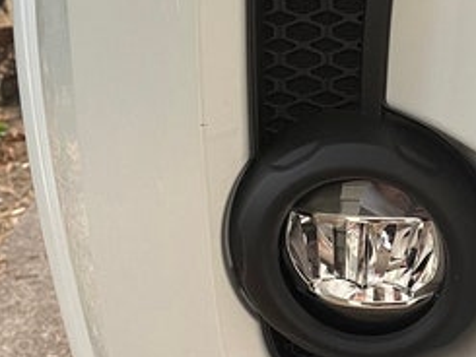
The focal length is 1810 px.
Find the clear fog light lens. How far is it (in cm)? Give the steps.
Pixel: (366, 249)
Endpoints: (290, 216), (440, 282)
Span in pixels = √((440 - 290)² + (282 - 216)²) = 164 px
Actual span ≈ 9.9 cm
Distance from the camera = focal length · actual span / span in pixels = 1810 · 9.9 / 164 = 109.3 cm
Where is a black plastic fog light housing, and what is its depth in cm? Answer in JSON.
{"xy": [362, 239], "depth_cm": 109.6}
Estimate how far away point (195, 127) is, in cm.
108.1
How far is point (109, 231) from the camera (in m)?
1.136
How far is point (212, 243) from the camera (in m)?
1.105
